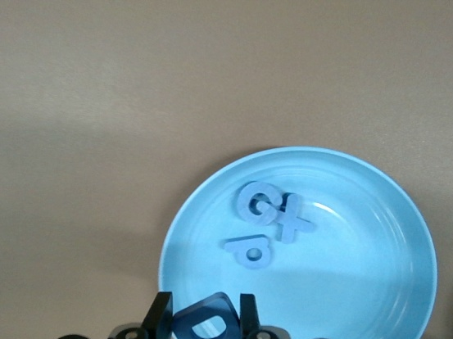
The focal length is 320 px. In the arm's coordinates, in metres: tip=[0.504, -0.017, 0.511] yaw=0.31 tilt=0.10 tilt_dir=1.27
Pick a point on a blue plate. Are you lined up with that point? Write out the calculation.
Blue plate: at (370, 271)
Spot straight below the gripper: (206, 281)
Offset right in the picture ≈ 0.127 m
Offset up in the picture ≈ 0.003 m
Picture right, in the arm's axes = (cos(yaw), sin(yaw)) = (cos(0.31), sin(0.31)) = (0.952, 0.305)
Picture up, in the arm's axes = (-sin(yaw), cos(yaw)) = (-0.305, 0.952)
Move = offset right × picture right + offset up × picture up = 0.127 × (0.952, 0.305) + 0.003 × (-0.305, 0.952) = (0.120, 0.042) m
Target = tip + move = (0.504, -0.017) + (0.120, 0.042) = (0.624, 0.025) m
Length of the move = √(0.120² + 0.042²) = 0.127 m
Lined up (within 0.02 m)? 0.127 ≥ 0.02, so no
